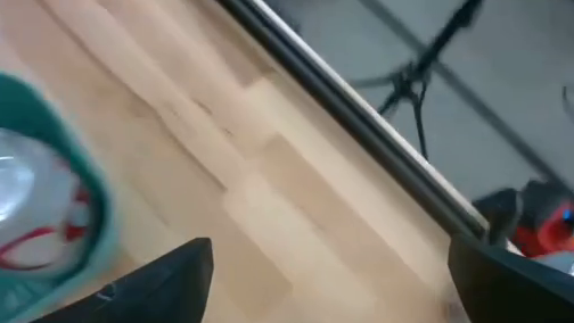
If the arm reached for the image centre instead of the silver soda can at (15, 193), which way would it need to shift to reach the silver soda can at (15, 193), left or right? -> left
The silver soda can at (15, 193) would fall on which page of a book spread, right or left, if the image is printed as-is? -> left
